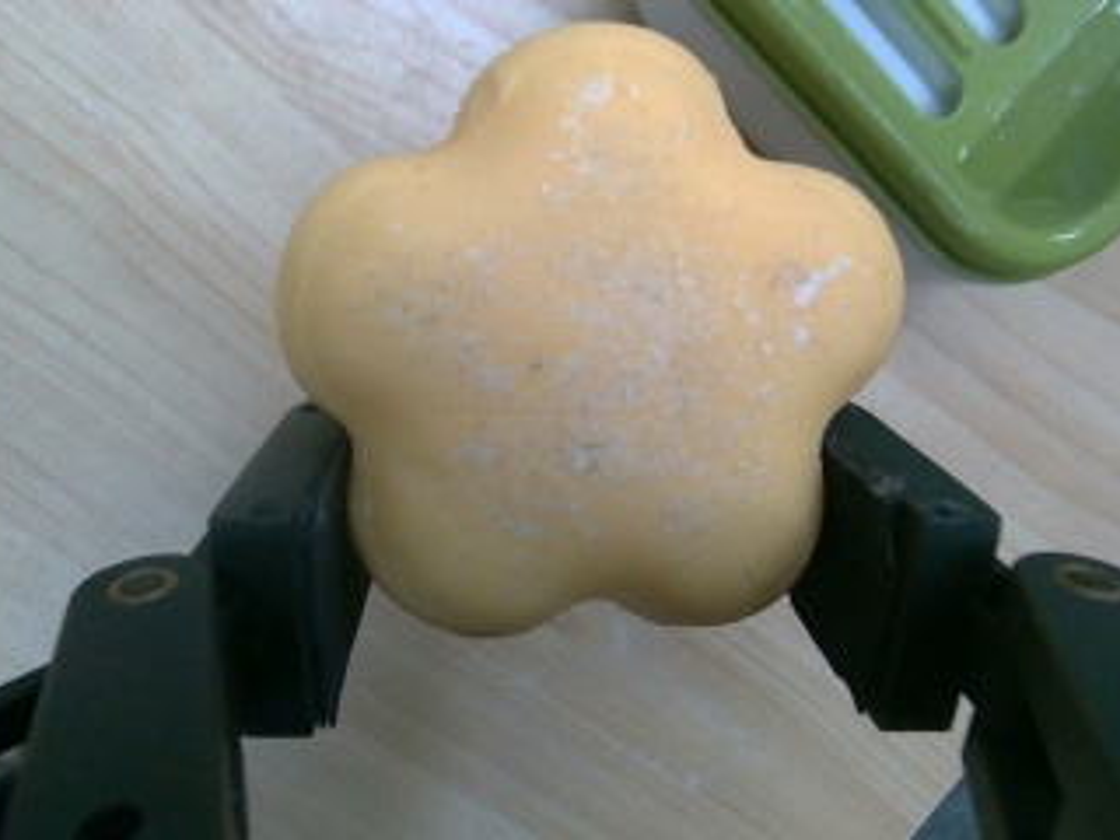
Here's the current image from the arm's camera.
| the flower-shaped orange soap near [593, 334] aperture needed | 62 millimeters |
| the flower-shaped orange soap near [593, 334] depth value | 71 millimeters |
| the green soap dish near [1016, 120] camera range | 138 millimeters |
